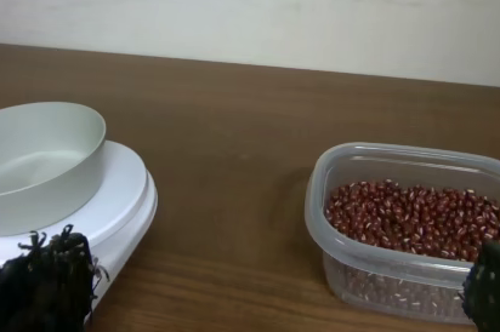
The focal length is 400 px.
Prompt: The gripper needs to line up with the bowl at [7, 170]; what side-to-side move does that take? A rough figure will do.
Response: Left: 23 cm

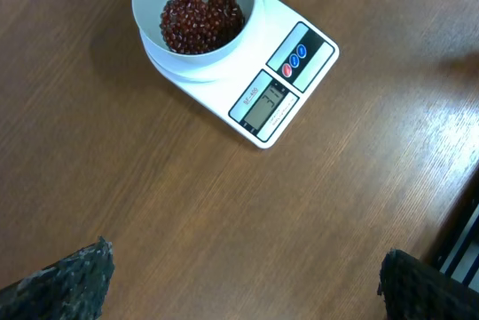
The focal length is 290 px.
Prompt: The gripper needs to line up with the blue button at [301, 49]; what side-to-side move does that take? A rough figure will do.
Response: Right: 6 cm

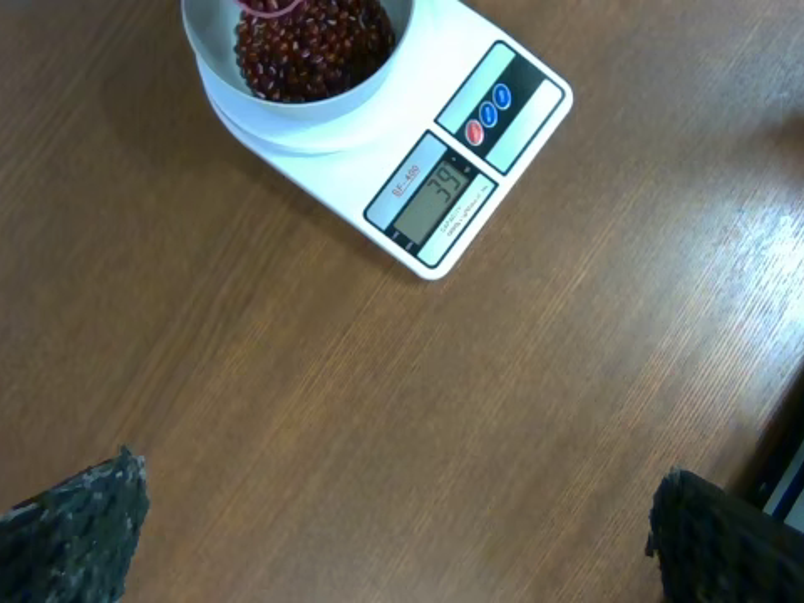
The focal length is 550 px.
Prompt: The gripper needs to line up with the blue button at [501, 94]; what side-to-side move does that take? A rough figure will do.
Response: Right: 6 cm

